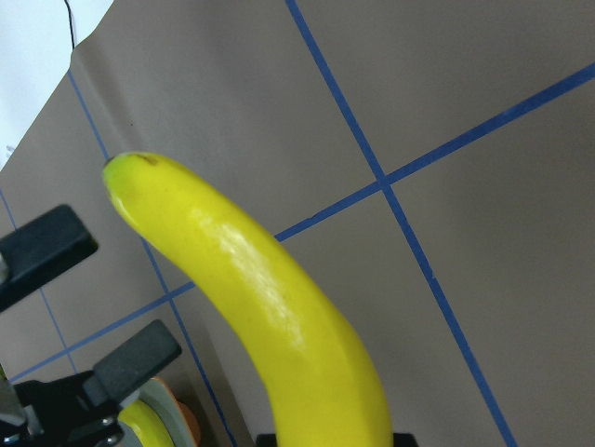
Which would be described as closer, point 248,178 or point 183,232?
point 183,232

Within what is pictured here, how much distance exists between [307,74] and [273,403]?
0.393 meters

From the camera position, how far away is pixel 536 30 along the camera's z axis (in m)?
0.332

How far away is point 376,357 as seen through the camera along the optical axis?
47.3 centimetres

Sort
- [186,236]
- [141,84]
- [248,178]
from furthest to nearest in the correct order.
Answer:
[141,84] → [248,178] → [186,236]

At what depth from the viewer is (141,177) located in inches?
5.17

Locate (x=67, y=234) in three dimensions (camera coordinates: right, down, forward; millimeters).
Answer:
(-70, 4, 131)

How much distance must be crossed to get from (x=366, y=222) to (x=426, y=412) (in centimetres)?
21.0

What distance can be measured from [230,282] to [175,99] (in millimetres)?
507

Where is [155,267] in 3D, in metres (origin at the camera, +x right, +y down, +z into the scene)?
(-0.220, 0.071, 0.665)

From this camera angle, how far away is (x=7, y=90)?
102.9 centimetres

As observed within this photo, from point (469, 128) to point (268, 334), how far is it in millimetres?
324

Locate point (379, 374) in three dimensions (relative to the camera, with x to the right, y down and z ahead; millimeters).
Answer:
(91, 169, 475)

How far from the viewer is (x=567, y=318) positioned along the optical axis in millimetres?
359

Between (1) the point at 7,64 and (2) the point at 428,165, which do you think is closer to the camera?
(2) the point at 428,165

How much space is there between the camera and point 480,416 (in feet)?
1.377

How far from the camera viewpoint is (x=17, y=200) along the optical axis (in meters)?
0.887

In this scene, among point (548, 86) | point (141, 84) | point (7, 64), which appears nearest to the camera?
point (548, 86)

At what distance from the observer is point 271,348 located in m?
0.112

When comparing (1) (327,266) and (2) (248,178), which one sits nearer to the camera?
(1) (327,266)

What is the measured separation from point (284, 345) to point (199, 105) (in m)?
0.487

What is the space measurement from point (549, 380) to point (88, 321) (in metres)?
0.764

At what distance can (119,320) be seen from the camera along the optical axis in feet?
2.480
